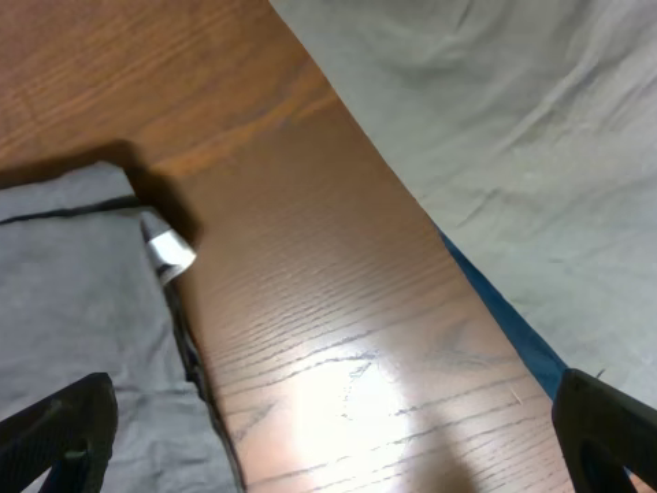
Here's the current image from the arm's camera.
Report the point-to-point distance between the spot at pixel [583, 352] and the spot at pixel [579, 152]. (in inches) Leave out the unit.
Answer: 5.6
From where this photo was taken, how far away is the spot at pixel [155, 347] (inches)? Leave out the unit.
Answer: 13.6
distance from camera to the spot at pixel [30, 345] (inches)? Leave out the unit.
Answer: 14.0
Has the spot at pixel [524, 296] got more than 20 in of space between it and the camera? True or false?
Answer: false
